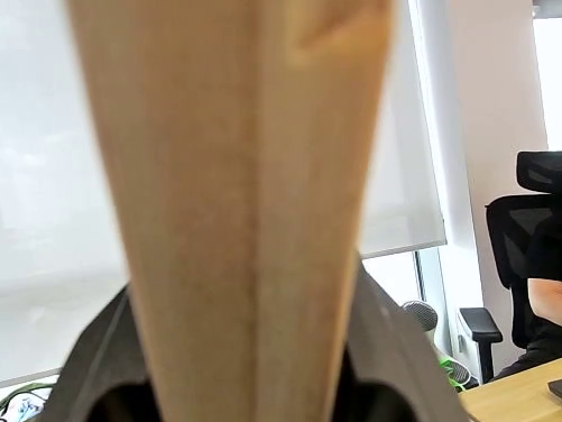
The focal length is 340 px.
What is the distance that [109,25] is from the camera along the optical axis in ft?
0.13

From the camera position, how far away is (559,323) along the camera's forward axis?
103.4 cm

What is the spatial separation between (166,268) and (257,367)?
0.92 inches

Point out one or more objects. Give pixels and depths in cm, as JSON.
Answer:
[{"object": "wooden bar", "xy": [230, 143], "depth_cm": 4.5}]

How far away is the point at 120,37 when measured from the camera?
4.0cm

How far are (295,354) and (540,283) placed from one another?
4.338 ft

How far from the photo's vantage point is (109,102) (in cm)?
4.3

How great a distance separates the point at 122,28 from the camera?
4.0cm

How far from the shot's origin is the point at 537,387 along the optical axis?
2.115 feet

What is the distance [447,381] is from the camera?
0.191 ft

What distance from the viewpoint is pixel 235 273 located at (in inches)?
2.04

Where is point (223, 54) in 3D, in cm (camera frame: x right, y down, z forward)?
(-0.7, -1.9, 4.2)

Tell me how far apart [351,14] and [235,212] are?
3.0cm

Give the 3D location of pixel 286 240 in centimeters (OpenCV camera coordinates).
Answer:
(0.1, 0.4, 5.1)

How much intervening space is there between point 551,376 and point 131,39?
878 mm
